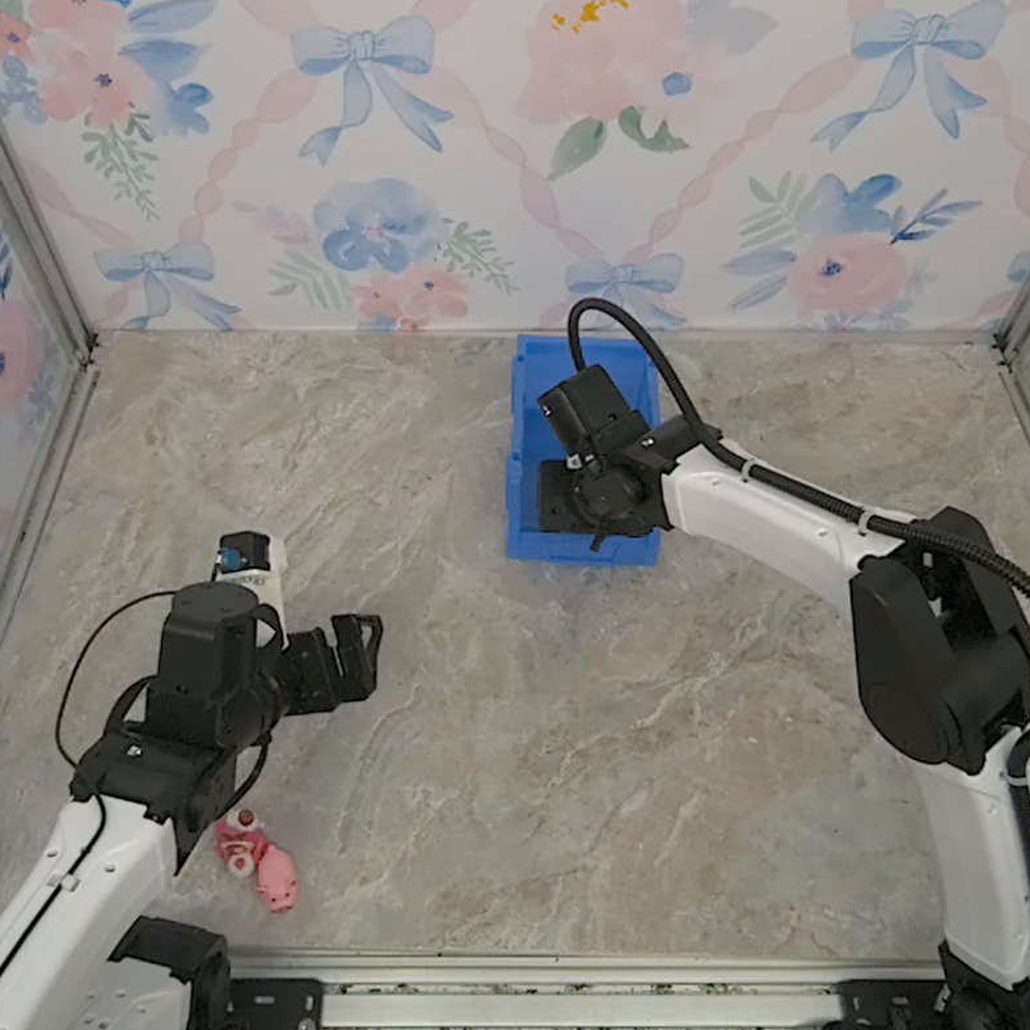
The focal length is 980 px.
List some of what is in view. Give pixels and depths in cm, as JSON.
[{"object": "pink toy shoe", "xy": [240, 841], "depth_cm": 80.6}, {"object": "white blue bottle", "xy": [247, 557], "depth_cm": 74.2}]
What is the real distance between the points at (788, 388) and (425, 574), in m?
0.497
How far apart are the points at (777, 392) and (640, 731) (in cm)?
46.8
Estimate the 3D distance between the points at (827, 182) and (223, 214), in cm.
68.3
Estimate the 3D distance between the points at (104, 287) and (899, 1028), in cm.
111.3
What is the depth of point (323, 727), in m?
0.914
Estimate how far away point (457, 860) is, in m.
0.843
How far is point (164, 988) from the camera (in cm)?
62.9
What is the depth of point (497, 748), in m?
0.903
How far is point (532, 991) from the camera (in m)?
0.787
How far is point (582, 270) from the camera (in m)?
1.185
